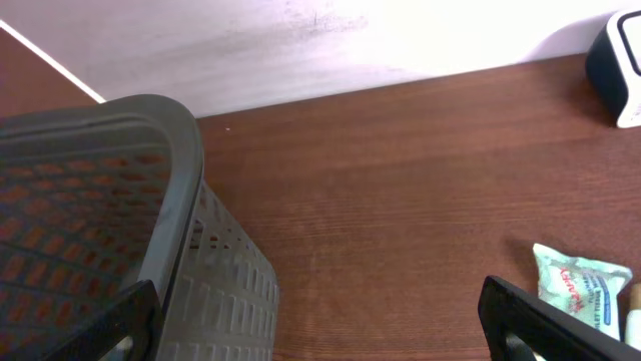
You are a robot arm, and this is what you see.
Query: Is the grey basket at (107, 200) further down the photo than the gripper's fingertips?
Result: nope
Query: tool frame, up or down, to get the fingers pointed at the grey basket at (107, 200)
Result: down
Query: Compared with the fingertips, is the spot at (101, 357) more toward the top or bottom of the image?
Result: bottom
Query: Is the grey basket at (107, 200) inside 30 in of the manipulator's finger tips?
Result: yep
